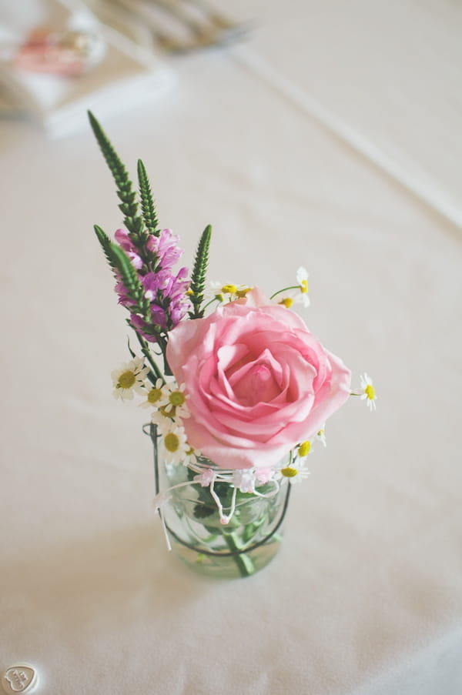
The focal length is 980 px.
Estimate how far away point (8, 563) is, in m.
0.515
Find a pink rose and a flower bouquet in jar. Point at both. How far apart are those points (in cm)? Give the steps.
Pink rose: at (253, 382), depth ~ 39.1 cm
Flower bouquet in jar: at (216, 386), depth ~ 38.7 cm
Difference in the image plane ~ 1.5 cm
Depth difference = 39.1 - 38.7 = 0.4 cm
Distance = sqrt(difference in the image plane**2 + depth difference**2) = sqrt(1.5**2 + 0.4**2) = 1.6 cm
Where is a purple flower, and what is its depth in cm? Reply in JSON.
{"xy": [155, 282], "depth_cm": 40.0}
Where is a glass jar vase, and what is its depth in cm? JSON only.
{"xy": [219, 522], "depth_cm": 47.9}
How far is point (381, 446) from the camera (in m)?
0.571
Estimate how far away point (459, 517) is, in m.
0.535
